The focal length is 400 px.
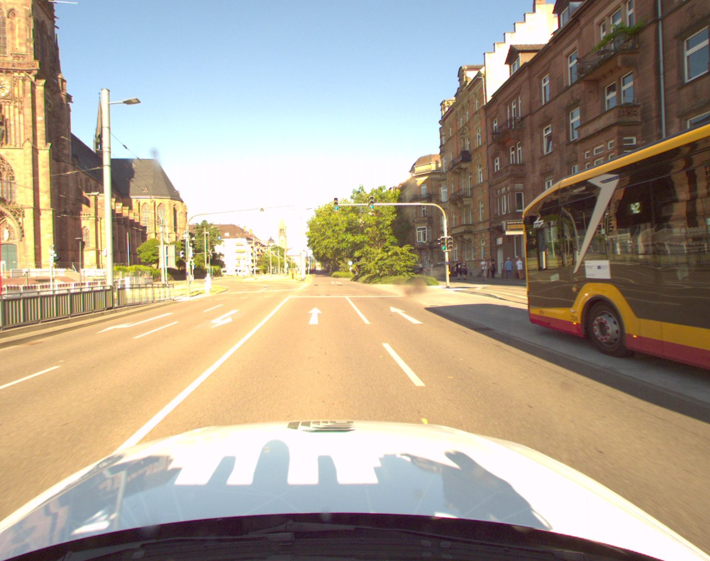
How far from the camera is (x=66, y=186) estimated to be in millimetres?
62736

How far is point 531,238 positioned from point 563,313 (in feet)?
5.70

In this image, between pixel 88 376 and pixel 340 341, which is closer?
pixel 88 376

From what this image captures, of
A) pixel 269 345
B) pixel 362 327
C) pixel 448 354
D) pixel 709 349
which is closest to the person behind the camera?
pixel 709 349

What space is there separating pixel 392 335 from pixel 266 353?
3.25 metres

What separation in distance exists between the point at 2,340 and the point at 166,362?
6.10m

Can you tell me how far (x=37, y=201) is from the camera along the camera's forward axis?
181 feet

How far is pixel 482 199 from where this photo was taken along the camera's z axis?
1598 inches

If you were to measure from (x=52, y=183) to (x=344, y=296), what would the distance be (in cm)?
6461

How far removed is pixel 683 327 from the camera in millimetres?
5737

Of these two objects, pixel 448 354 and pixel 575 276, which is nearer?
pixel 448 354

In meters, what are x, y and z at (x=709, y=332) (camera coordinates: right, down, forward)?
(4.24, 0.61, 5.40)

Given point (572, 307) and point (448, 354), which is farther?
point (572, 307)

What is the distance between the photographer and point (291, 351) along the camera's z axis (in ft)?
24.7

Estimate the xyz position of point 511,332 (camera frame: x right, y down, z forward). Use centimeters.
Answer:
(354, 117, 985)

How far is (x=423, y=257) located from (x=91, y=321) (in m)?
56.6

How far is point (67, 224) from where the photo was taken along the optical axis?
6248 centimetres

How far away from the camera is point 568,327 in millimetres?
8283

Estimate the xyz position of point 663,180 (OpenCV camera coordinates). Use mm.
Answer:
(4061, -1331, 5802)

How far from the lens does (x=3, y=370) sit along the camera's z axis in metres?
6.53

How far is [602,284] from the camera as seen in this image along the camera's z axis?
23.7ft

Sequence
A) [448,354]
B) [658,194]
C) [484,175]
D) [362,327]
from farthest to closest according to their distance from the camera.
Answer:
[484,175] → [362,327] → [448,354] → [658,194]

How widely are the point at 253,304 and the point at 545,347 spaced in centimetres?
1254
